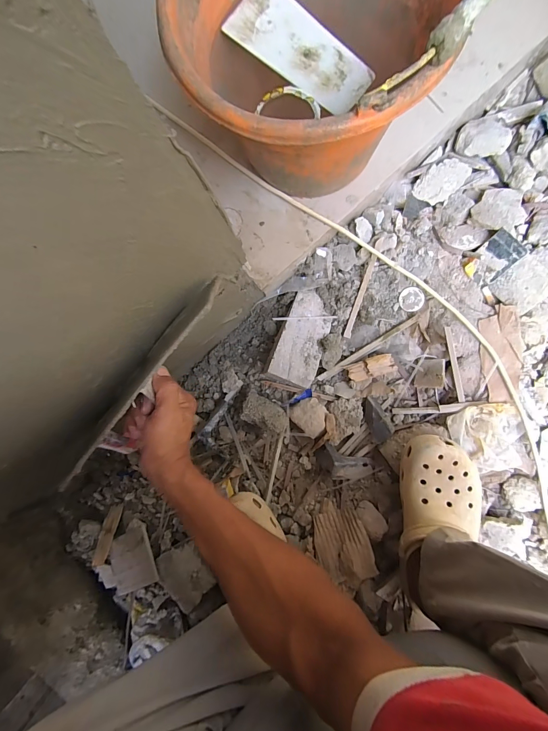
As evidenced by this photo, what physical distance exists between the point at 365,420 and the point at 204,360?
0.293 m

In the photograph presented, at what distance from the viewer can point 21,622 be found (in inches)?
17.26

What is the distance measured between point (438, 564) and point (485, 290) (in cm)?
40.0

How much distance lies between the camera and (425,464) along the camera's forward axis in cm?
42.1

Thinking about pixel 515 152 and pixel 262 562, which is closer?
pixel 262 562

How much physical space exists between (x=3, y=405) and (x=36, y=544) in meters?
0.411

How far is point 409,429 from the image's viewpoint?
0.487m

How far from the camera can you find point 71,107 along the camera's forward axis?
12.2 cm

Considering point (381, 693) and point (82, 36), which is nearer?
point (82, 36)

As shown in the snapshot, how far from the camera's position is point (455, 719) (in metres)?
0.165

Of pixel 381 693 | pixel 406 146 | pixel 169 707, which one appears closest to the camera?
pixel 381 693

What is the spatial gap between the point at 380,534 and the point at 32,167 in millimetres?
536

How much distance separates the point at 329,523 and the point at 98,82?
532mm

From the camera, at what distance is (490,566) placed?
0.309 meters

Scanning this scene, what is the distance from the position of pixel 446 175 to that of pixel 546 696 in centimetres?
61.3

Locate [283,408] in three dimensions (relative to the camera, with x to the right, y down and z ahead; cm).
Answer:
(1.7, 7.0, 52.2)

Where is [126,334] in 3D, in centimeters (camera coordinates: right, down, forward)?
(-13.9, -3.0, 30.6)

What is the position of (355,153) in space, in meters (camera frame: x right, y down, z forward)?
(0.095, -0.245, 0.357)

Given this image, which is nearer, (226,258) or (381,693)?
(381,693)

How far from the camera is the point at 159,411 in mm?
344

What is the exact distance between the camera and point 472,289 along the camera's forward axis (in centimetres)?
49.0

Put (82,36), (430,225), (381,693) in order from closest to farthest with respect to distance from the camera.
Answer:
(82,36) < (381,693) < (430,225)

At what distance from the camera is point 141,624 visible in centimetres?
49.3
